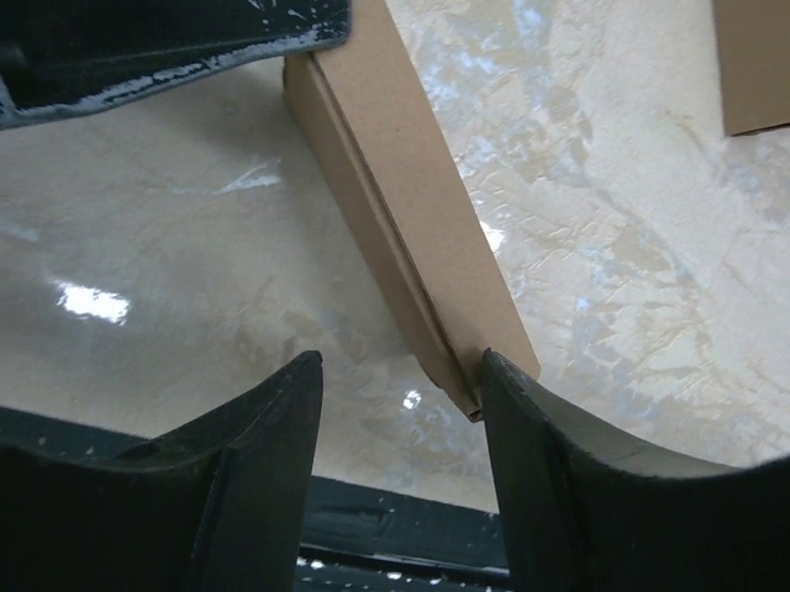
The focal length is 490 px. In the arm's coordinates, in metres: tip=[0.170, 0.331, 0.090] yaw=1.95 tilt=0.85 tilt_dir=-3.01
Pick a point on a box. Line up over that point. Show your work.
Box: pixel (354, 95)
Spot straight below the gripper: (355, 331)
Gap right in the image ≈ -0.016 m
Gap up in the image ≈ 0.074 m
Image right, in the arm's axes = (cos(yaw), sin(yaw)) = (cos(1.95), sin(1.95)) = (-0.370, 0.929)
Image up, in the arm's axes = (-sin(yaw), cos(yaw)) = (-0.929, -0.370)
Move = gap right × image right + gap up × image up = -0.016 × (-0.370, 0.929) + 0.074 × (-0.929, -0.370) = (-0.063, -0.042) m
Goal = tip + move = (0.170, 0.331) + (-0.063, -0.042) = (0.107, 0.289) m
Distance to move = √((-0.063)² + (-0.042)²) = 0.076 m
Lined up before moving (within 0.02 m)? 0.076 ≥ 0.02, so no
